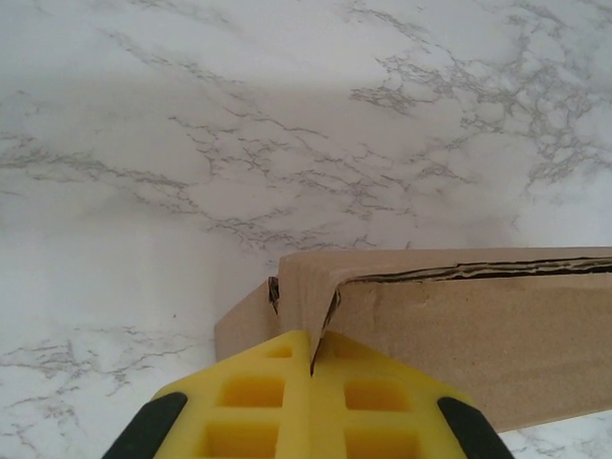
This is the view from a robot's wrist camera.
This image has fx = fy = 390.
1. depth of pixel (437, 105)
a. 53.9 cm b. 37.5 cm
b.
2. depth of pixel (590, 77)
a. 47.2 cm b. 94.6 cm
a.
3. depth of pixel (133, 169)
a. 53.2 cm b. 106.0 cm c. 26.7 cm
c.
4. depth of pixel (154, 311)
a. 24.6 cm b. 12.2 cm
a.
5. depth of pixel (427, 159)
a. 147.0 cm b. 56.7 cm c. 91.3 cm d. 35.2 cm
d.
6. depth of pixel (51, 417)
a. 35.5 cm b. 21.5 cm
b.
